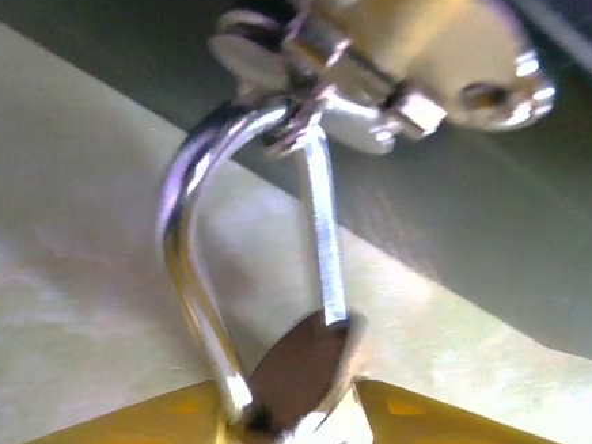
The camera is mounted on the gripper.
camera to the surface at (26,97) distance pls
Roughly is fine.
0.10 metres.
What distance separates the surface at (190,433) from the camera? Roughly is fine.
0.07 metres.
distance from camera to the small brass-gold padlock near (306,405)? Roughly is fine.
0.09 metres.
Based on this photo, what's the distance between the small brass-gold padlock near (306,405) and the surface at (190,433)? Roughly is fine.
0.02 metres.
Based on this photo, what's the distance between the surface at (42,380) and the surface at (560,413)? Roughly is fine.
0.13 metres.
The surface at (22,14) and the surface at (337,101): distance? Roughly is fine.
0.06 metres.
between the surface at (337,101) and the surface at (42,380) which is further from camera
The surface at (42,380).
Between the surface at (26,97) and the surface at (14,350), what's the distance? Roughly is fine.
0.05 metres.
